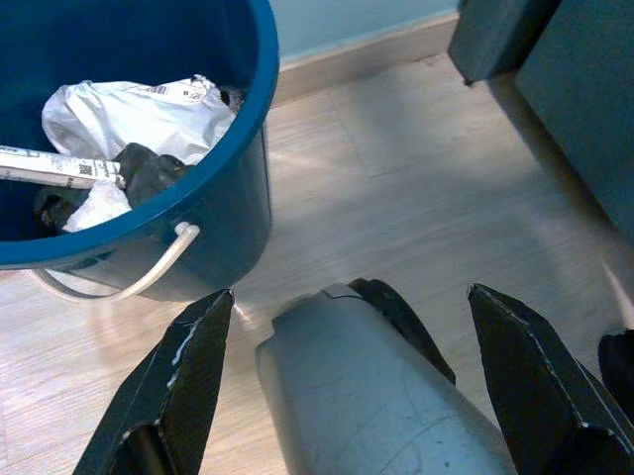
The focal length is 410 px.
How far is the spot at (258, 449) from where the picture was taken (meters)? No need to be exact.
0.47 m
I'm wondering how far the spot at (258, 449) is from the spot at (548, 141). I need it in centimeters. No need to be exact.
60 cm
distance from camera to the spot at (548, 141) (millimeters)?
630 mm
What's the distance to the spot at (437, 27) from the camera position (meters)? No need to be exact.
0.63 m
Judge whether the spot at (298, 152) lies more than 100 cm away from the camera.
No
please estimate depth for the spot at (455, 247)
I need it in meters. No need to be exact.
0.56 m
